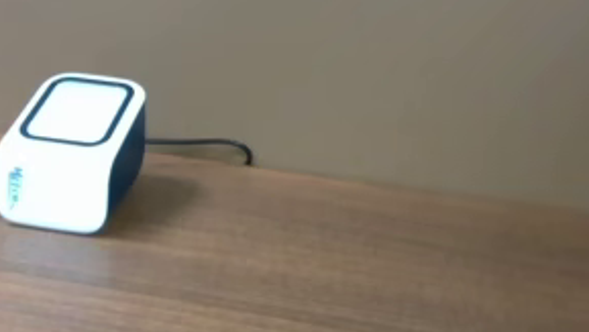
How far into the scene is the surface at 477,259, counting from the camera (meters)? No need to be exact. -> 0.51 meters
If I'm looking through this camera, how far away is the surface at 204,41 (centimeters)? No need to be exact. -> 60 centimeters
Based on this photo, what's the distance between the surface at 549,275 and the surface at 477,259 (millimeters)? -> 54 millimeters
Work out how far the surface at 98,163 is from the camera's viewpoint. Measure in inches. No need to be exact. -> 19 inches
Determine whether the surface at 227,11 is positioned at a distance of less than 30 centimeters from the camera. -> No
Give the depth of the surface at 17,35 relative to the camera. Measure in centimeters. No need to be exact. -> 63 centimeters
